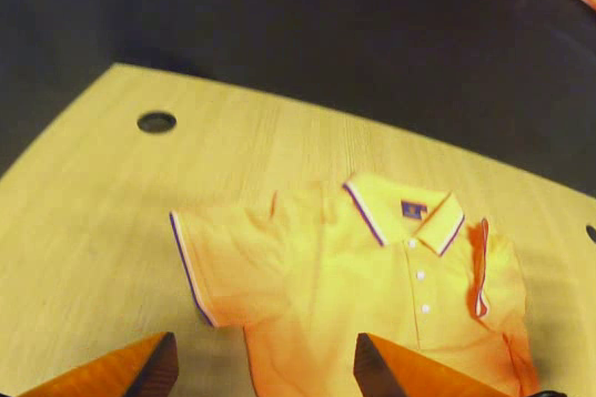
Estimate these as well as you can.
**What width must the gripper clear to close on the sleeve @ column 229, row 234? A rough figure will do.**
0.10 metres

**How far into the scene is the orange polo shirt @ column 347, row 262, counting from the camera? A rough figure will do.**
0.36 metres

